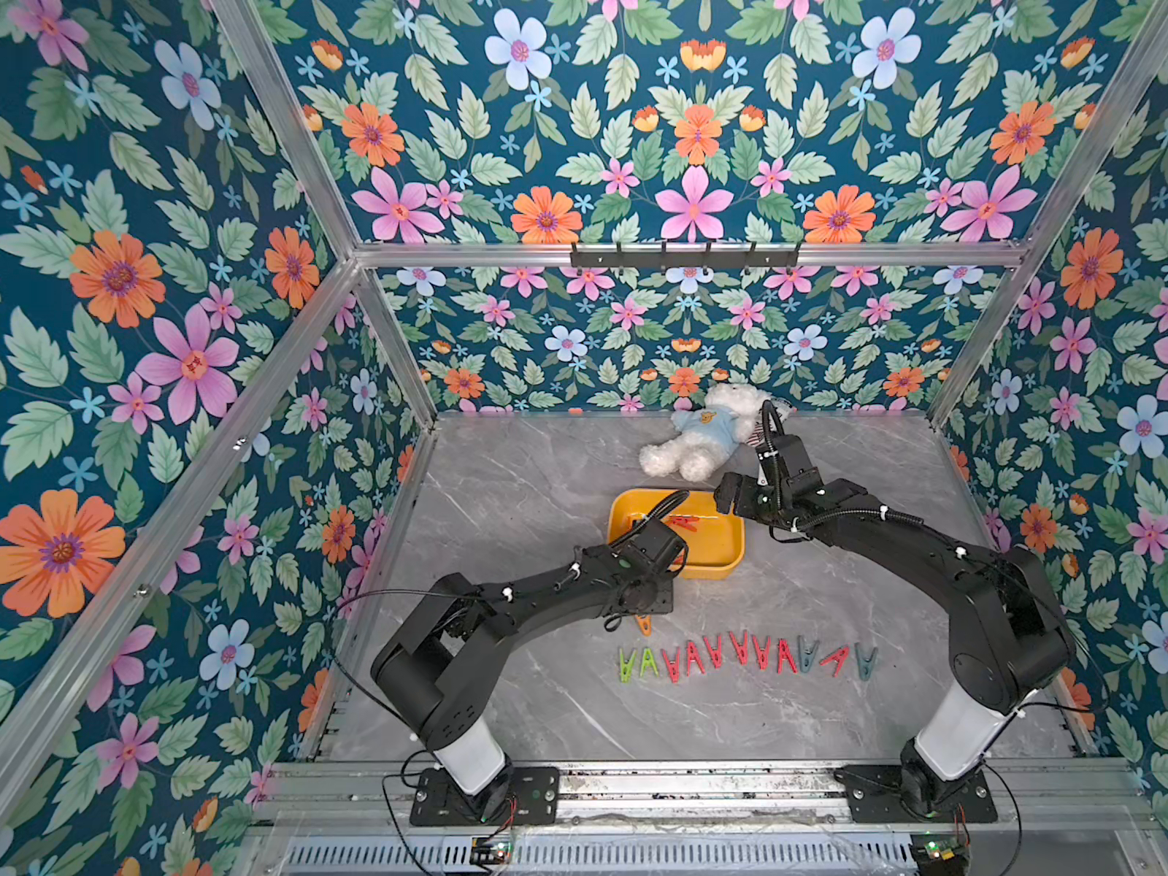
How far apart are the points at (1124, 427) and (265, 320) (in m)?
1.264
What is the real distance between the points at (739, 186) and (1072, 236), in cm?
55.0
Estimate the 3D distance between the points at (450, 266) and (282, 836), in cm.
91.9
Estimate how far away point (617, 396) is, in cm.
122.4
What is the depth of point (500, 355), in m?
1.144
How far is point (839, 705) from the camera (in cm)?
83.4
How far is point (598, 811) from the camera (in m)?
0.747
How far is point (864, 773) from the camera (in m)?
0.766
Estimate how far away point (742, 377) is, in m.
1.195
